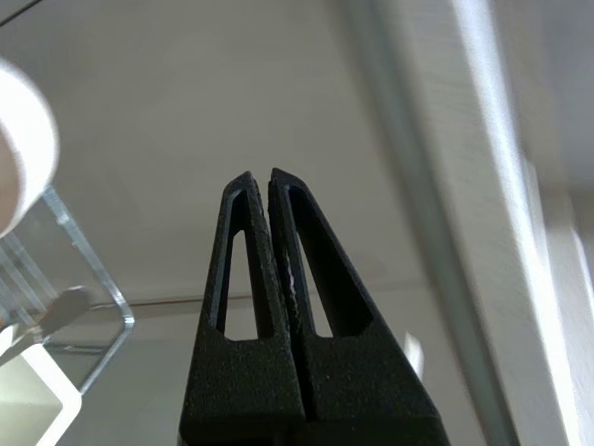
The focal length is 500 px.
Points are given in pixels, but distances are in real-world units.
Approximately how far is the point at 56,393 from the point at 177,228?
185 millimetres

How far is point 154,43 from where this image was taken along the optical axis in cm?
35.6

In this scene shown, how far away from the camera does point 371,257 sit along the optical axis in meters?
0.42

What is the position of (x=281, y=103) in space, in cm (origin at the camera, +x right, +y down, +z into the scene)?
(-1.2, -8.6, 35.7)

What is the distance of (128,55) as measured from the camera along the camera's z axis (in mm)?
368

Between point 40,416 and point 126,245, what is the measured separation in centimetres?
20.9

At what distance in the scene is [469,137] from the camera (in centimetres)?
31.0

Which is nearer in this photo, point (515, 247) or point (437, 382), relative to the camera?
point (515, 247)

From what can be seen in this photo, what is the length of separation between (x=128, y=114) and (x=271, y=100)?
0.13 meters

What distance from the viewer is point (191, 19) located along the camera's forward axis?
33.7cm

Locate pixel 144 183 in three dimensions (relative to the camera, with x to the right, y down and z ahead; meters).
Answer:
(-0.141, -0.036, 0.442)

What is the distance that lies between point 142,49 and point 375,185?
0.666ft

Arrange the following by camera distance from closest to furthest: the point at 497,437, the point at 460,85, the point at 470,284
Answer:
the point at 460,85
the point at 470,284
the point at 497,437

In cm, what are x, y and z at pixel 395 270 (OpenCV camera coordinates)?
(7.7, 3.8, 41.7)

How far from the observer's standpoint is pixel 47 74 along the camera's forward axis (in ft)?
1.30

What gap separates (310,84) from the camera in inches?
13.49

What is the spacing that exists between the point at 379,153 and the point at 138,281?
1.007 feet

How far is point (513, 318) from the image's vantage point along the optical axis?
0.39m

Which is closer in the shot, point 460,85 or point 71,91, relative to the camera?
point 460,85

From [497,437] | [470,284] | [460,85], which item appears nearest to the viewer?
[460,85]

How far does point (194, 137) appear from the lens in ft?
1.30

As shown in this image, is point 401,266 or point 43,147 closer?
point 43,147

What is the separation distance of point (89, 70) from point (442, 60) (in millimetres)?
271
